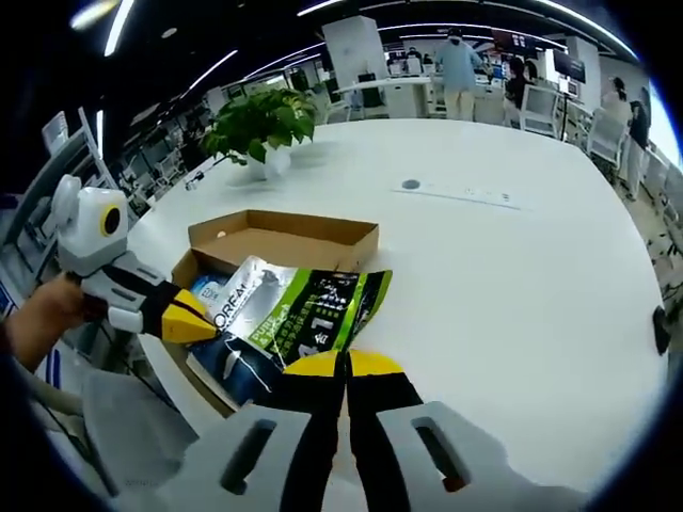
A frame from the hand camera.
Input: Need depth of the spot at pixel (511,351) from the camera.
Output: It's 190 mm away.
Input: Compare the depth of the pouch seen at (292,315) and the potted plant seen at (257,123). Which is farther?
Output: The potted plant is farther.
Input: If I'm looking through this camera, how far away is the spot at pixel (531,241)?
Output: 278 mm or so.
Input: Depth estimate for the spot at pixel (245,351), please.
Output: 144 mm.
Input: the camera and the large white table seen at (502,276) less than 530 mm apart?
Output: Yes.
